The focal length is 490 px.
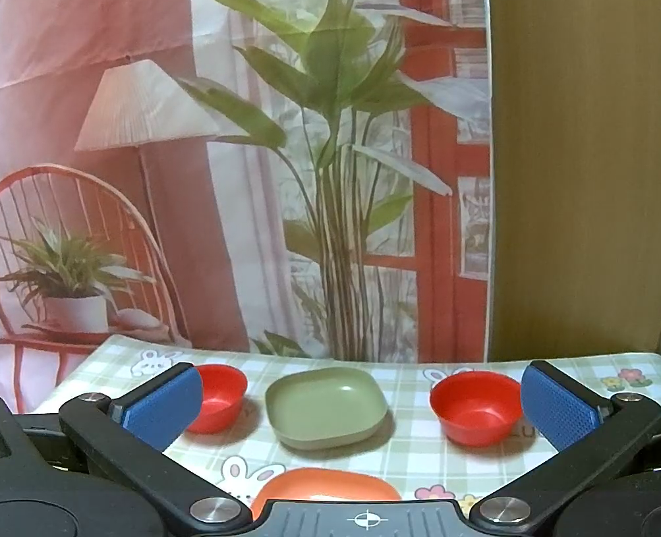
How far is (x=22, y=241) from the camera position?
779 millimetres

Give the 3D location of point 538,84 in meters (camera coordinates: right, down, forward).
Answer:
(0.273, -0.244, 0.583)

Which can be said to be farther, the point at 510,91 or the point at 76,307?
the point at 76,307

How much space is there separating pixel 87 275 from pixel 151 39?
0.421 metres

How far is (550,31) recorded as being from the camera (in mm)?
552

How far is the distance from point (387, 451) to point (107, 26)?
0.686 meters

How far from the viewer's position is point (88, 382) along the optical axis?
2.320ft

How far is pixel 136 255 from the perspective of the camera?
0.778 meters

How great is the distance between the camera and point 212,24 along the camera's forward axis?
597 millimetres

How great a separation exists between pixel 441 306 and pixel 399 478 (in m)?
0.294

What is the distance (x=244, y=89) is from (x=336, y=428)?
1.502ft

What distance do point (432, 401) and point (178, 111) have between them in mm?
513

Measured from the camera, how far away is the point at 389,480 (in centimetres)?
50.6

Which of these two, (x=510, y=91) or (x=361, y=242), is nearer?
(x=510, y=91)

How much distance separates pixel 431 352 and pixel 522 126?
0.369 meters

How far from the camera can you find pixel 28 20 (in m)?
0.604

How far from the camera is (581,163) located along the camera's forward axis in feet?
2.012

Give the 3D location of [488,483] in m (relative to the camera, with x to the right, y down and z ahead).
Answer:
(0.167, 0.235, 0.481)

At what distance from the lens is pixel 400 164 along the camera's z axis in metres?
0.653

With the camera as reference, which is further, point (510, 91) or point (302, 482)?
point (510, 91)

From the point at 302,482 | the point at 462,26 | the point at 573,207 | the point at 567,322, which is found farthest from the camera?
the point at 567,322

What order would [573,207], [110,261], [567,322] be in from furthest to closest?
[110,261], [567,322], [573,207]

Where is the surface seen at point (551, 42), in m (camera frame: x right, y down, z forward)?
(0.287, -0.297, 0.557)
